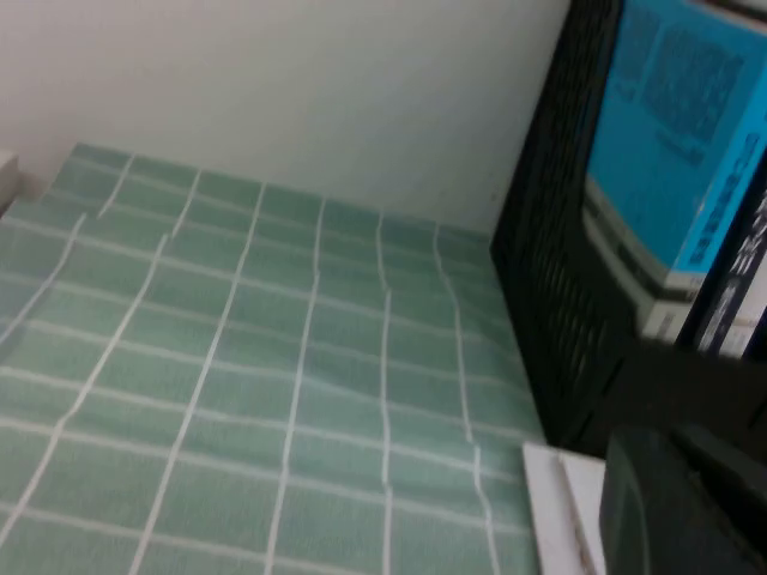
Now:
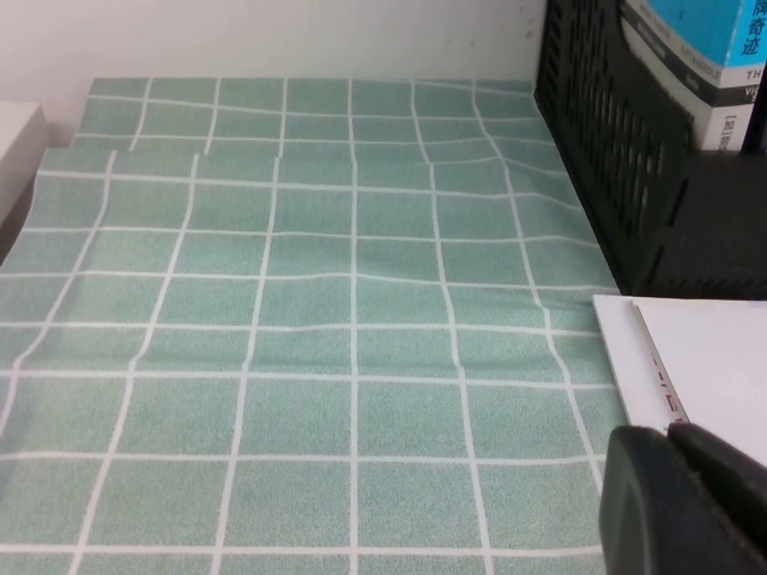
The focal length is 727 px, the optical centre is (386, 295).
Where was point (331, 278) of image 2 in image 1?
[276, 376]
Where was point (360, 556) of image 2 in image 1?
out of view
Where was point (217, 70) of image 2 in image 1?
[200, 161]
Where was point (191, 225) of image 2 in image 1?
[145, 299]
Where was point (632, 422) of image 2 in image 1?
[545, 571]
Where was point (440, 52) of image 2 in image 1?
[411, 193]
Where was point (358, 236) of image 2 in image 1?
[309, 342]
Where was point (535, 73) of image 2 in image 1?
[493, 230]
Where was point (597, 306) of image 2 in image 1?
[525, 454]
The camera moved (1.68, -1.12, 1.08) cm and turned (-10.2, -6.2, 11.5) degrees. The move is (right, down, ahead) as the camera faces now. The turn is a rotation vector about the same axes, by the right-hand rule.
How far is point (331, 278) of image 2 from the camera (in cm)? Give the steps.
In image 1: (276, 376)
Lens distortion: small
Without the rotation = (276, 376) rotated by (10.2, 6.2, -11.5) degrees = (361, 259)
Parallax in x = 361 - 331 = 30 px
Pixels from centre = 361 - 386 = -25 px
Depth = (focal length * move right - pixels from centre * move ahead) / parallax = (727 * 1.68 - (-25) * 1.08) / 30 = (1221.36 - (-27)) / 30 = 1248.36 / 30 = 41.6 cm
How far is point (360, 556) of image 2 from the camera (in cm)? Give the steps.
In image 1: out of view, so can't triangulate
Depth by eye: about 27.7 cm
